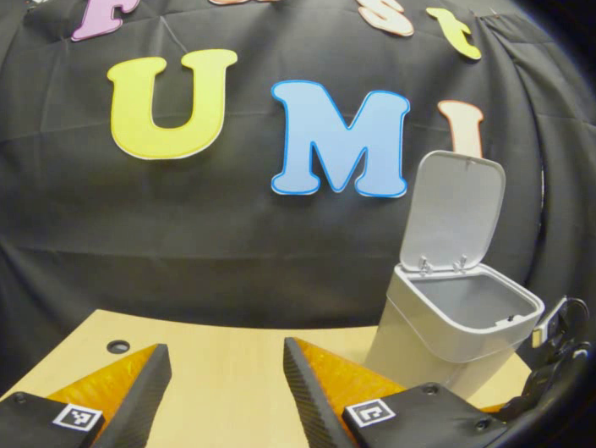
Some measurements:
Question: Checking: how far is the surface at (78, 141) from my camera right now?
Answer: About 19.9 inches from the camera.

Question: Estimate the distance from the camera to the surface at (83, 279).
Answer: Close to 22.7 inches.

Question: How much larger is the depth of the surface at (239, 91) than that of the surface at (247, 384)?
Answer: Estimated 5.2 inches.

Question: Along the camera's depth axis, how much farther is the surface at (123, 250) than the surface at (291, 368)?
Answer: The gap is 18.4 inches.

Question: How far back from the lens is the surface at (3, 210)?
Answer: The surface at (3, 210) sits about 17.9 inches away.

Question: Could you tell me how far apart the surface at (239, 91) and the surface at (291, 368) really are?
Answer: I get 26.1 inches.

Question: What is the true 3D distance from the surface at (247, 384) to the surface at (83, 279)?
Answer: Looks like 22.3 inches.

